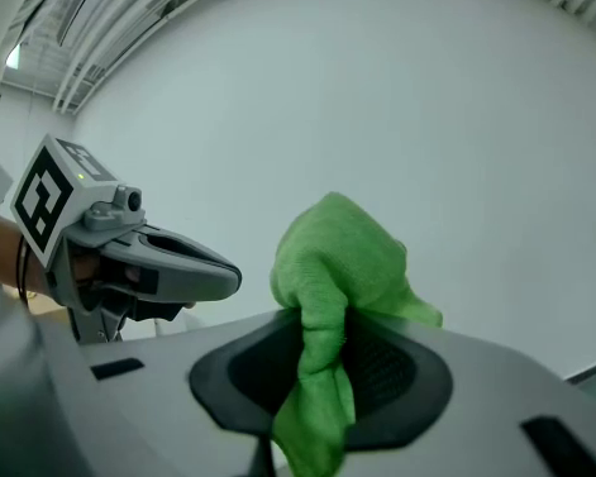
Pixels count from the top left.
Is the fabric at (332, 271) nearer to the point the photo was taken from than pixel (270, 167)? Yes or no? Yes
Identify the one closer to the camera: pixel (322, 55) or pixel (177, 153). Pixel (322, 55) is closer.
Compute the depth of pixel (204, 79) in camera coordinates. It's 0.719 m away.
From this vantage point, how far off is pixel (260, 148)? 0.643 m.
What's the depth to pixel (472, 325)? Maybe 0.453 m.
Need depth of pixel (389, 123) from the camera. About 0.485 m.
